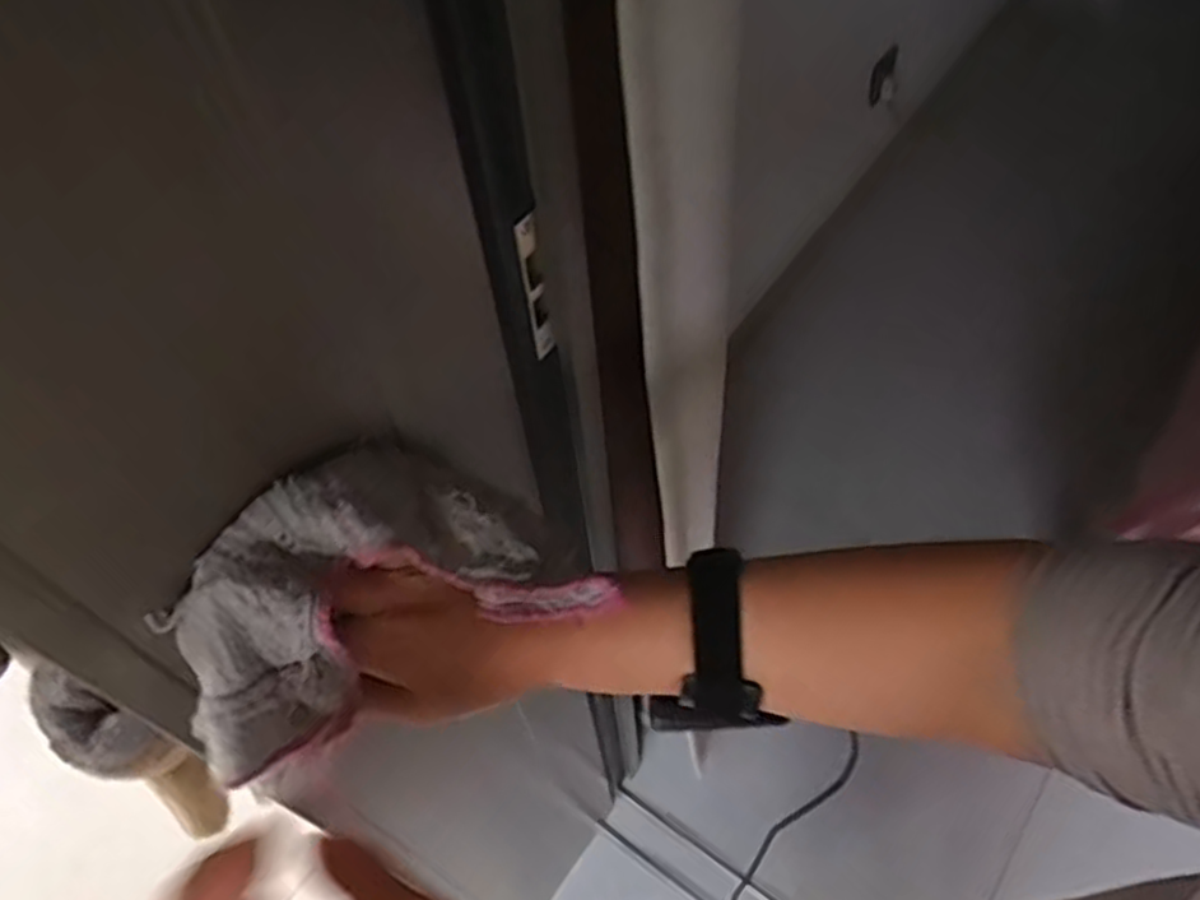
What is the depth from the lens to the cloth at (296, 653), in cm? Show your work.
Opposite edges: (217, 777), (608, 578)
Physical span across the view ≈ 17.9 cm
Apparent span = sqrt((608 - 217)^2 + (777 - 578)^2) = 439 px
Focal length ≈ 900 px
Depth = focal length * physical span / apparent span = 900 * 17.9 / 439 = 36.7 cm
